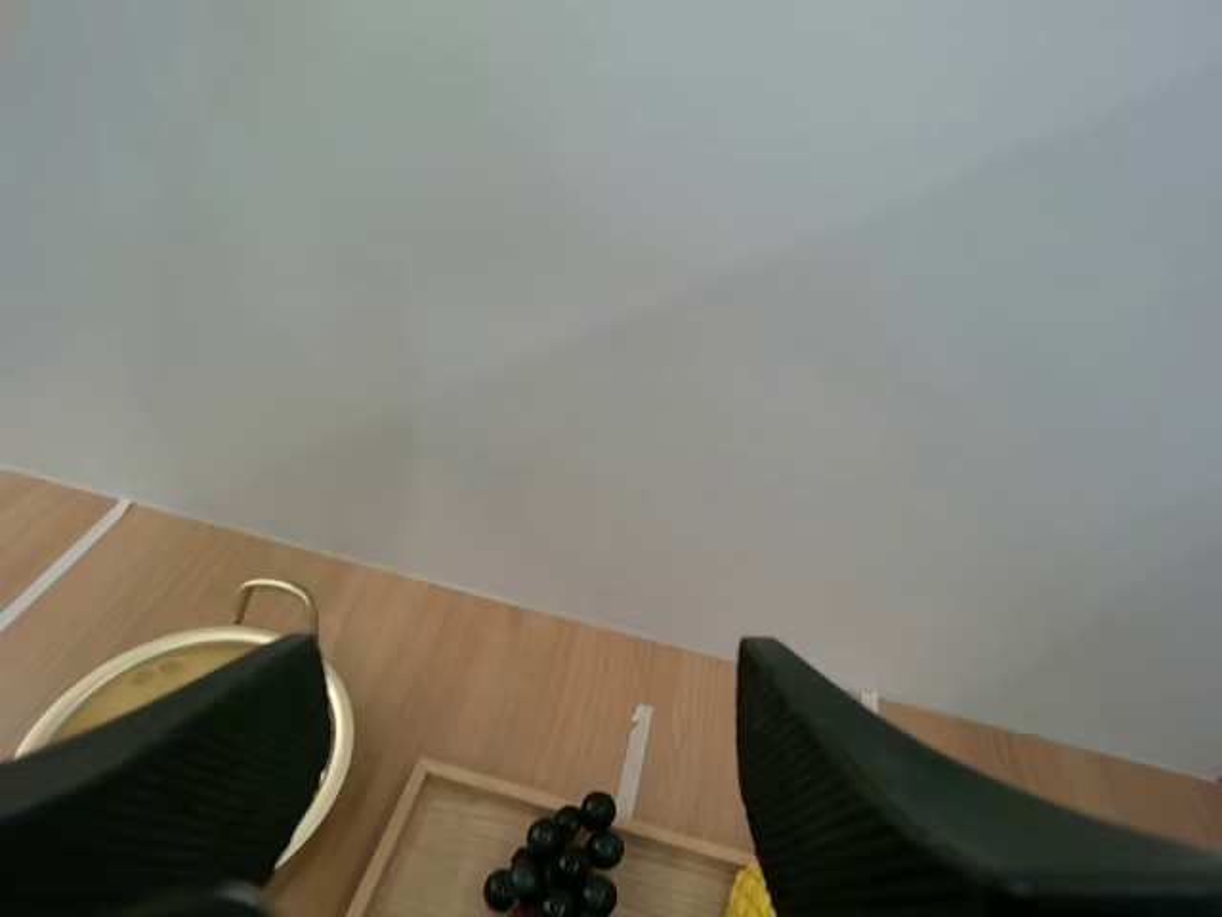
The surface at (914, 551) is 148 mm above the work surface.
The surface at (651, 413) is 207 mm above the work surface.
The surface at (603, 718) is 0 mm above the work surface.
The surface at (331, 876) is 0 mm above the work surface.
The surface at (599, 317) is 261 mm above the work surface.
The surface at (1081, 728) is 20 mm above the work surface.
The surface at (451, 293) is 256 mm above the work surface.
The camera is 467 mm above the work surface.
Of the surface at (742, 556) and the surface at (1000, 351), the surface at (1000, 351) is higher.
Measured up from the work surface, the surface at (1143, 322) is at 321 mm.
